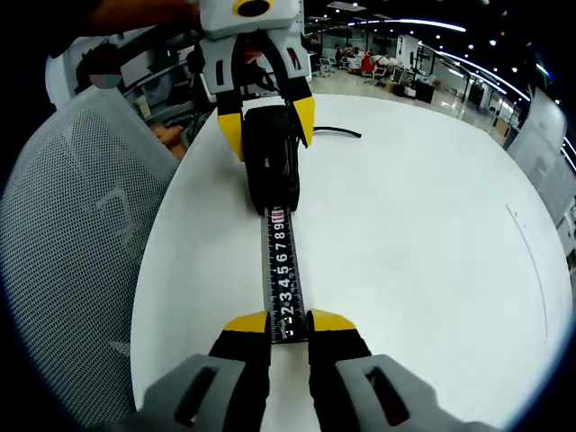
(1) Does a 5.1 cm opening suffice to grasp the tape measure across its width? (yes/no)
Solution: Yes
